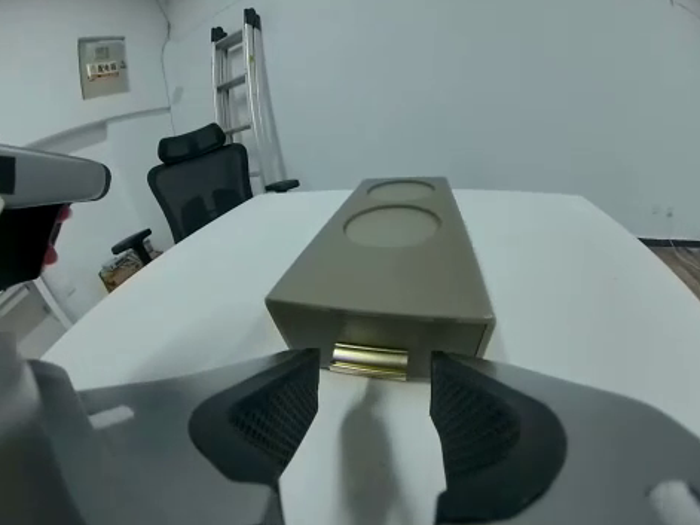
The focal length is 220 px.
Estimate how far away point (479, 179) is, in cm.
147.8
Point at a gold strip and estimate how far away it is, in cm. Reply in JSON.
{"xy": [372, 357], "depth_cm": 11.5}
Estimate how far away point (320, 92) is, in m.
1.438
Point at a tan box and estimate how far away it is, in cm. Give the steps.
Location: (385, 261)
Edges: (276, 325), (473, 251)
Size in pixels = sqrt((473 - 276)**2 + (325 - 251)**2) = 210 px
Real size ~ 13.0 cm
Distance from the camera = focal length * real size / size in pixels = 220 * 13.0 / 210 = 13.6 cm
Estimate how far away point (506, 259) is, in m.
0.237
